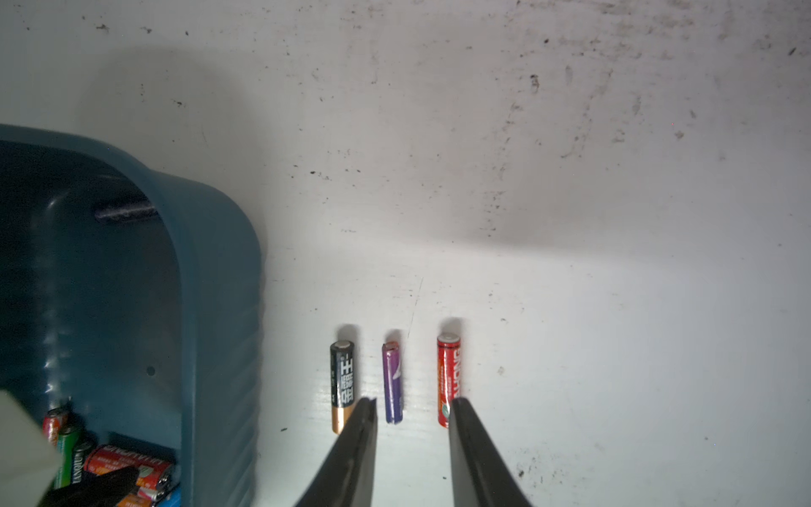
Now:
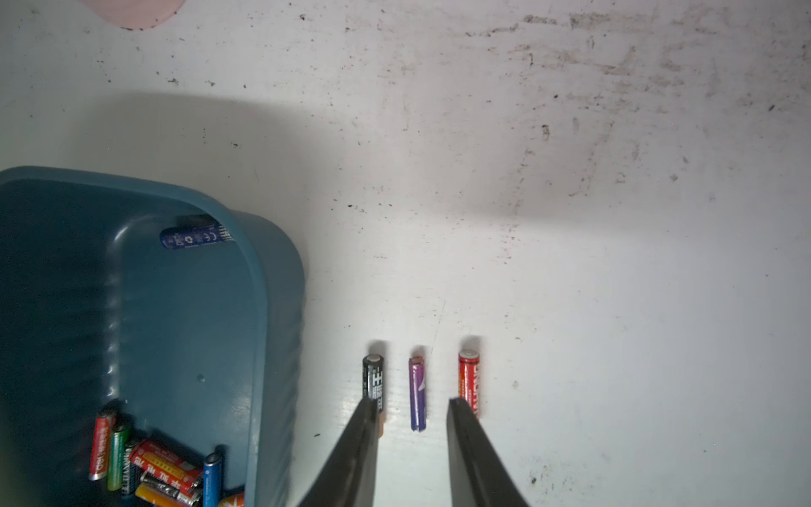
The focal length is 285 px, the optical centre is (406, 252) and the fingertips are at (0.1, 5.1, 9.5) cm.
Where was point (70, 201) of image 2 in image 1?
out of view
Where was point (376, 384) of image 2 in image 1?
[345, 373]
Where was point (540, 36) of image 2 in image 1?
out of view
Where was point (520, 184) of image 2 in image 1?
[505, 144]
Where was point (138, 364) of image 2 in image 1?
[81, 357]
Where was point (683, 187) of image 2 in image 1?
[689, 146]
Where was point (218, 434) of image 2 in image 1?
[173, 432]
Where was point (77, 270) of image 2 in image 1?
[3, 250]
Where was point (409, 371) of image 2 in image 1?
[383, 358]
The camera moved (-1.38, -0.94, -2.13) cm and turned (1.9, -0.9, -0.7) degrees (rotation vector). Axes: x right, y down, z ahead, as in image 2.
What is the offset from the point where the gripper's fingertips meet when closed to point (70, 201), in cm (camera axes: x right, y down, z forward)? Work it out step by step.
Same point in image 1: out of view, so can't triangulate
Estimated depth ≈ 16.6 cm
Right of the camera ≈ -19.7 cm
Down from the camera ≈ -2.7 cm
From the fingertips = (right, down, depth) - fingertips = (-19.7, -2.7, 16.6) - (0.1, 5.1, 9.5) = (-19.8, -7.8, 7.1) cm
Between the fingers? no
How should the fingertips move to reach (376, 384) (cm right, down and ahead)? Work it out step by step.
Same point in image 1: (345, 373)
Lens distortion: small
Without the rotation = (345, 373) rotated by (-1.9, 0.9, 0.7) degrees = (347, 383)
Shift in x = 347 - 376 = -29 px
Pixels from centre = 347 - 406 = -59 px
Depth = (focal length * move right - pixels from centre * move ahead) / shift = (285 * (-1.38) - (-59) * (-2.13)) / (-29) = (-393.3 - 125.67) / (-29) = -518.97 / (-29) = 17.9 cm
Right of the camera ≈ -1.9 cm
Down from the camera ≈ 7.8 cm
From the fingertips = (right, down, depth) - fingertips = (-1.9, 7.8, 17.9) - (0.1, 5.1, 9.5) = (-2.0, 2.7, 8.4) cm
Between the fingers? no
